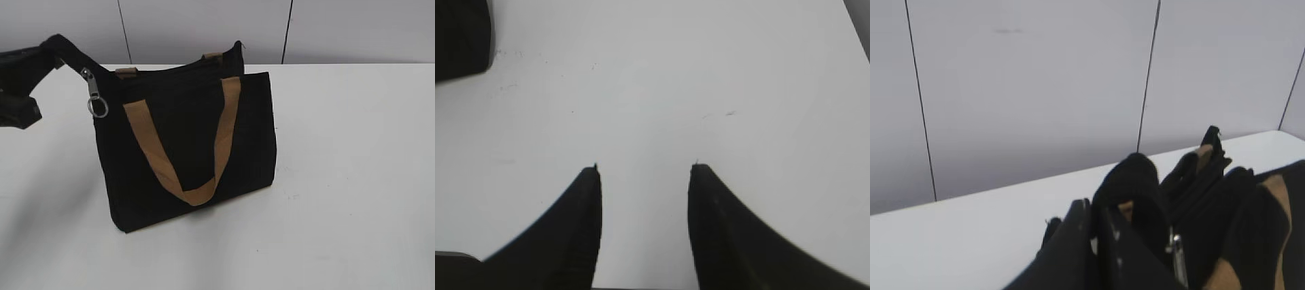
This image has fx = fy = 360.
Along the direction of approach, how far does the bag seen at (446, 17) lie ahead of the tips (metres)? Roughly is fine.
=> 0.25m
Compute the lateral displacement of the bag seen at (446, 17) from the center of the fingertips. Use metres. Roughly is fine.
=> 0.18m left
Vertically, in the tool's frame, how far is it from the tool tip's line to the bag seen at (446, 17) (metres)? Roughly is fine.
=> 0.02m up
